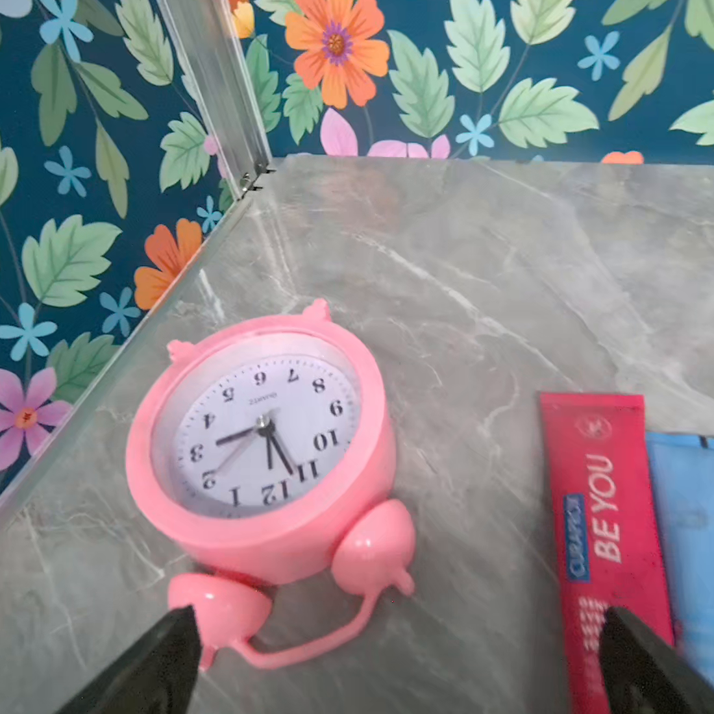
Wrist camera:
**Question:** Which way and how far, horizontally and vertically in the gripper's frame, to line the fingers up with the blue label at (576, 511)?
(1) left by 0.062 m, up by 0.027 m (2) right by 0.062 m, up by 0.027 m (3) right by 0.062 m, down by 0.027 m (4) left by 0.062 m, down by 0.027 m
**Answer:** (3)

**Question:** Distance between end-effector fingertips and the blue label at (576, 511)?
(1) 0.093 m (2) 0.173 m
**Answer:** (1)

